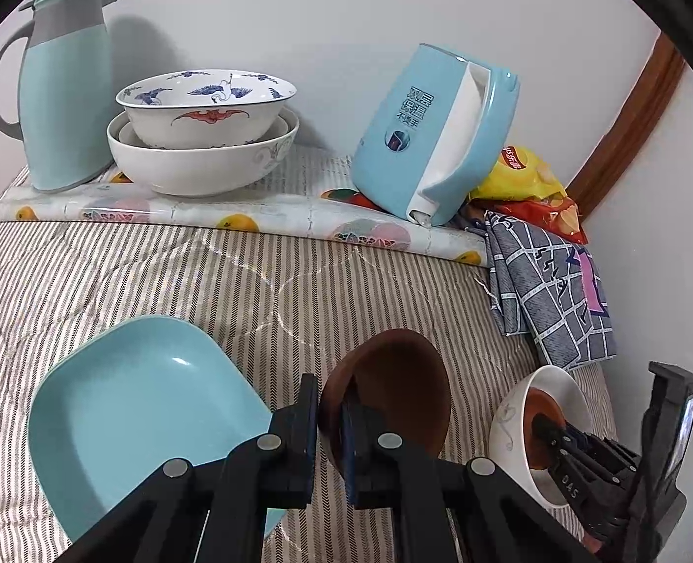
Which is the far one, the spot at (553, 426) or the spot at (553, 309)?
spot at (553, 309)
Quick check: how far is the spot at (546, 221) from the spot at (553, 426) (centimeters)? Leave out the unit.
29.6
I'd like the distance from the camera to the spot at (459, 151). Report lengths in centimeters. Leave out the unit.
24.3
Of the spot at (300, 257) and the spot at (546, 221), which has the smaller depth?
spot at (300, 257)
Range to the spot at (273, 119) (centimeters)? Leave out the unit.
25.0
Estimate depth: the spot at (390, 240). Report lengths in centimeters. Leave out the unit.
29.1
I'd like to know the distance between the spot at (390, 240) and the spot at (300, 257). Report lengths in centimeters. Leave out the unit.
8.9
